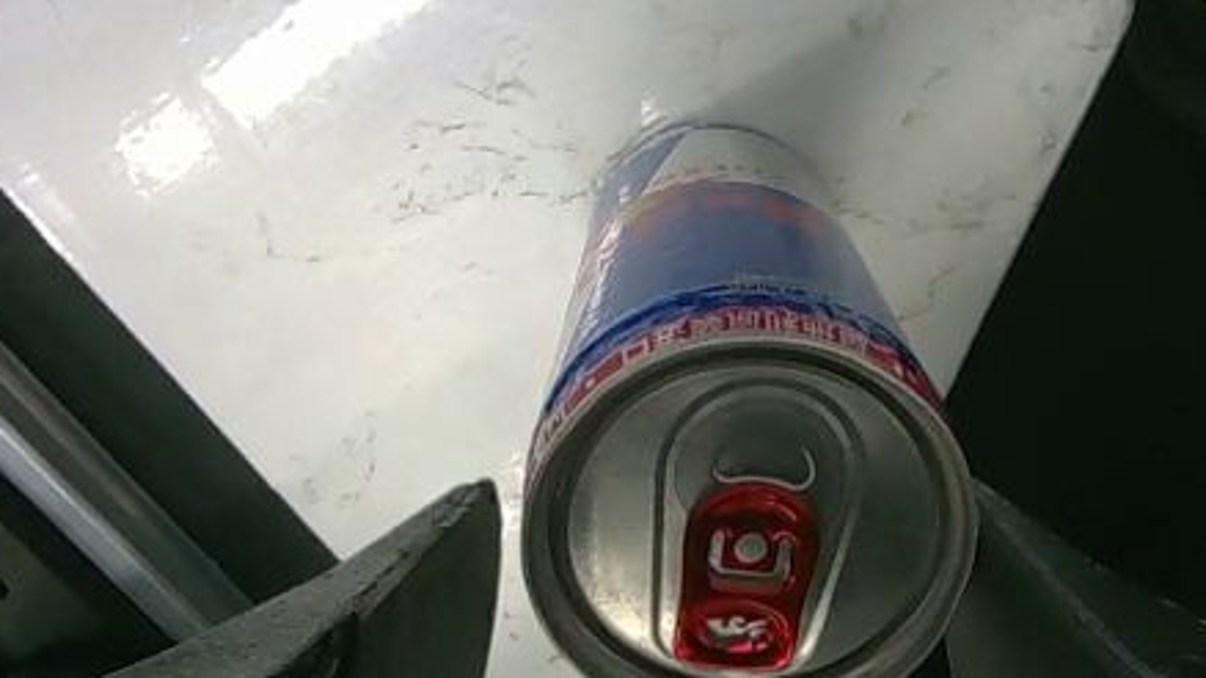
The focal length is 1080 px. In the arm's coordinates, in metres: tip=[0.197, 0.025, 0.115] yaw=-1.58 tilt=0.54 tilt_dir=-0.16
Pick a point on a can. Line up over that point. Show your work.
Can: pixel (753, 508)
Where the gripper would land: (711, 511)
Gap right in the picture ≈ 0.003 m
Gap up in the picture ≈ 0.016 m
Picture right, in the arm's axes = (cos(yaw), sin(yaw)) = (cos(-1.58), sin(-1.58)) = (-0.009, -1.000)
Picture up, in the arm's axes = (-sin(yaw), cos(yaw)) = (1.000, -0.009)
Move = gap right × picture right + gap up × picture up = 0.003 × (-0.009, -1.000) + 0.016 × (1.000, -0.009) = (0.016, -0.003) m
Target = tip + move = (0.197, 0.025) + (0.016, -0.003) = (0.213, 0.022) m
Distance to move = √(0.016² + (-0.003)²) = 0.016 m
Already lined up (within 0.02 m)? 0.016 < 0.02, so yes
